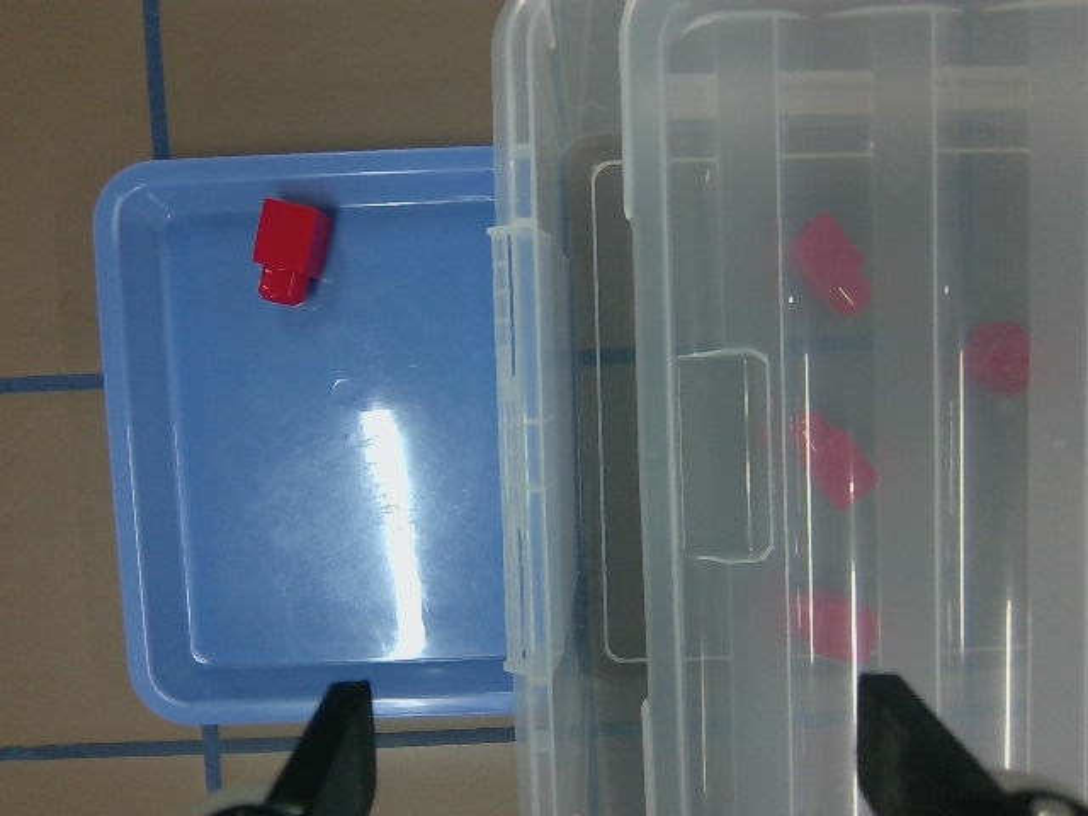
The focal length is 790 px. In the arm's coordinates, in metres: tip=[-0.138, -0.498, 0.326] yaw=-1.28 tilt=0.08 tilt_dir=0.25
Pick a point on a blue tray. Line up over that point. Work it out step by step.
Blue tray: pixel (308, 512)
Spot straight below the gripper: (572, 490)
Offset right in the image ≈ -0.165 m
Offset up in the image ≈ -0.014 m
Image right, in the arm's axes = (cos(yaw), sin(yaw)) = (cos(-1.28), sin(-1.28)) = (0.287, -0.958)
Image up, in the arm's axes = (-sin(yaw), cos(yaw)) = (0.958, 0.287)
Move = offset right · image right + offset up · image up = -0.165 · (0.287, -0.958) + (-0.014) · (0.958, 0.287) = (-0.061, 0.154) m
New position = tip + move = (-0.138, -0.498) + (-0.061, 0.154) = (-0.199, -0.344) m
Length of the move = √((-0.061)² + 0.154²) = 0.166 m
Lined up to begin with (within 0.02 m)? 0.166 ≥ 0.02, so no
